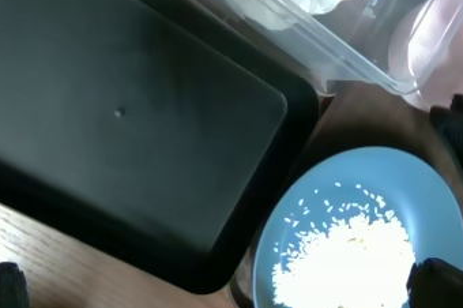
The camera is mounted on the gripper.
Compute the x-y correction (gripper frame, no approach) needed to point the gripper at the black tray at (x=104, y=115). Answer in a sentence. The in-plane displacement from the gripper axis to the black tray at (x=104, y=115) amounts to 3.5in to the left and 2.8in down.
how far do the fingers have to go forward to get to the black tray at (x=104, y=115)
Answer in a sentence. Only counting the approach direction, the black tray at (x=104, y=115) is forward of the fingertip plane by 9.7in.
